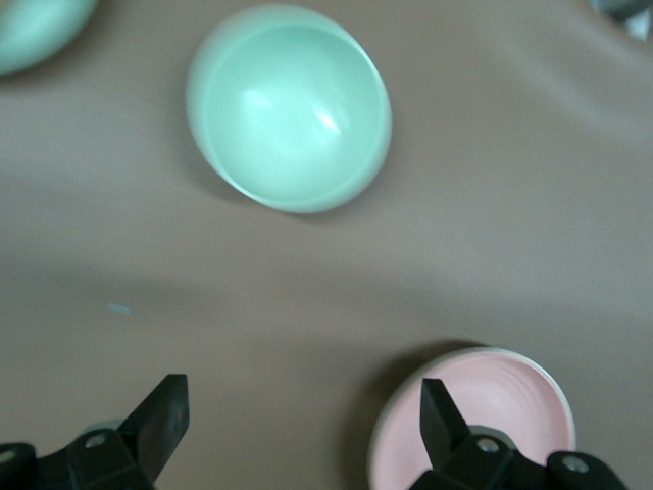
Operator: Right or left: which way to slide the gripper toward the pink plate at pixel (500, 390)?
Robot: Right.
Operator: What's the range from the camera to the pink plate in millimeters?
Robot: Approx. 357 mm.
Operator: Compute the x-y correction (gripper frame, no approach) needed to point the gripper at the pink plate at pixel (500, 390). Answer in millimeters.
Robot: Right: 165 mm, then down: 83 mm.
